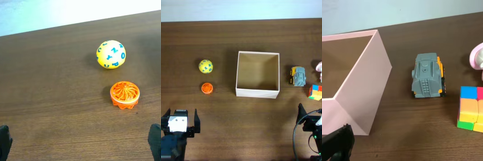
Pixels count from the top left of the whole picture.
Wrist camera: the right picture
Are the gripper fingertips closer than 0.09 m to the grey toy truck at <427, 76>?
No
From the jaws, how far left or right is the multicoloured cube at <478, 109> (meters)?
Right: 0.074 m
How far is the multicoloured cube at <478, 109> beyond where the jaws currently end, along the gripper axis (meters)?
0.092 m
